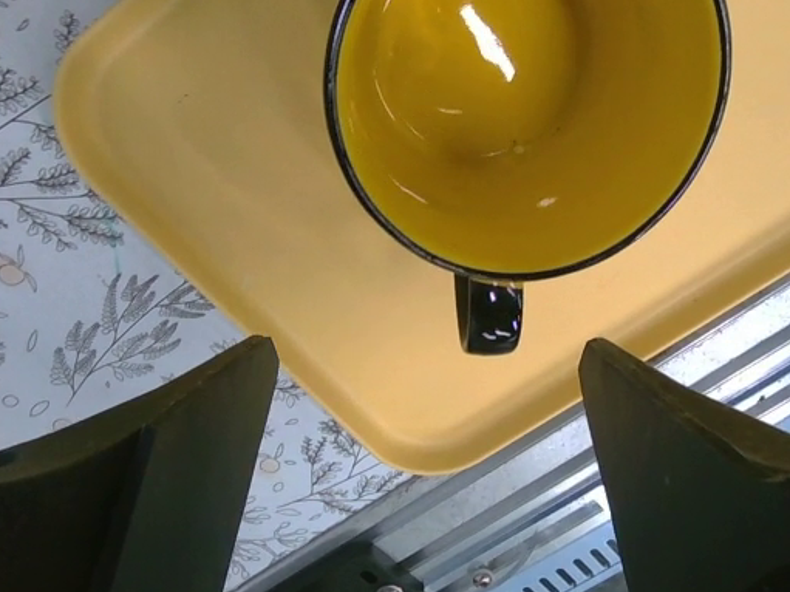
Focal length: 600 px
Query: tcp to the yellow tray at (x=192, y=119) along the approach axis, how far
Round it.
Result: Roughly 4 in.
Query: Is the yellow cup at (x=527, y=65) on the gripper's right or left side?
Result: Right.
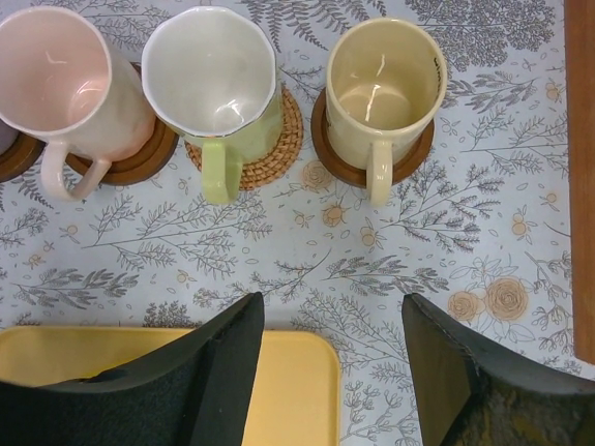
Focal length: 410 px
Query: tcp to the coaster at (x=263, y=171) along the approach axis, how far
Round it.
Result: Roughly 8 in.
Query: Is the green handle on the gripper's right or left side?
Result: Left.
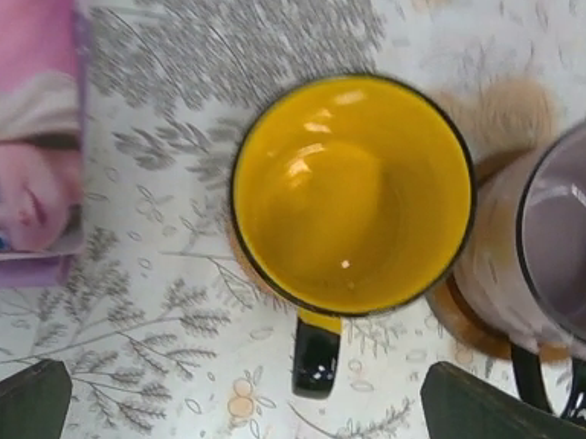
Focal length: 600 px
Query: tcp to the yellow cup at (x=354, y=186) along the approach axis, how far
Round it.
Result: Roughly 6 in.
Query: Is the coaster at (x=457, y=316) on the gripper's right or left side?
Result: Right.
